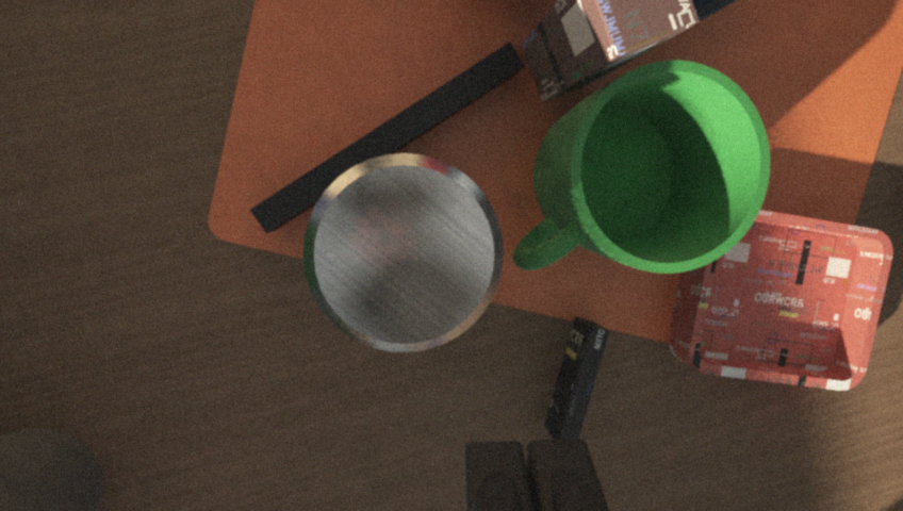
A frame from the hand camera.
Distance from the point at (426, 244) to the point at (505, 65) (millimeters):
138 mm
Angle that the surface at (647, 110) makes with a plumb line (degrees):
5 deg
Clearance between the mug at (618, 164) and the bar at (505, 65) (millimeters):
32 mm
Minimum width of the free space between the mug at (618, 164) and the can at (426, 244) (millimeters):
23 mm
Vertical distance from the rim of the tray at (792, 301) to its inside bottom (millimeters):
17 mm
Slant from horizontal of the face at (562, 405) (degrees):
89 deg
